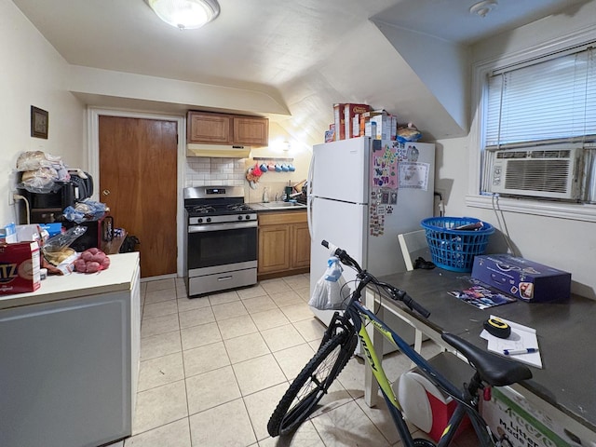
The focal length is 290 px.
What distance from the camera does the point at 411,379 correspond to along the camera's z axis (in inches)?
61.8

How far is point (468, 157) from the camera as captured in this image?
217 cm

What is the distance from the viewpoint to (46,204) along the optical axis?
1.89 metres

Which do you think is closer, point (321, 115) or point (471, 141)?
point (471, 141)

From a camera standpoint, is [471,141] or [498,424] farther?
[471,141]

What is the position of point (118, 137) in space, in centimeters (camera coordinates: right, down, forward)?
(-207, -99, 340)

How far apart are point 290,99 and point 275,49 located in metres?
1.08

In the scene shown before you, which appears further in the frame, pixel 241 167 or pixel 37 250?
pixel 241 167

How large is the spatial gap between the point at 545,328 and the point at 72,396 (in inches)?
82.7

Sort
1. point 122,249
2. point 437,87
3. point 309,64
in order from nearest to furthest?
1. point 437,87
2. point 309,64
3. point 122,249

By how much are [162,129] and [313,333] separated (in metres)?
2.94

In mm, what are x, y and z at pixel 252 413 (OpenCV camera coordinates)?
(-262, 1106, 1713)

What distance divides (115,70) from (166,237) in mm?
1893

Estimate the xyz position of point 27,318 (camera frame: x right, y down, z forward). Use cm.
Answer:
(-117, 41, 128)

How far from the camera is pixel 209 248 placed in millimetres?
3305

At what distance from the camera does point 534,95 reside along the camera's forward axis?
183cm

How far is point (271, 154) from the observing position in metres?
4.22

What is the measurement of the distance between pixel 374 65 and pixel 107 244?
2.58m

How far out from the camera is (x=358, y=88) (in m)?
2.48

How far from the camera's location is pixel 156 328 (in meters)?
2.63

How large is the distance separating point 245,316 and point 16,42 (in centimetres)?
256

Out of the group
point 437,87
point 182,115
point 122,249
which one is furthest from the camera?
point 182,115

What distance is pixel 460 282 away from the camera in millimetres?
1655
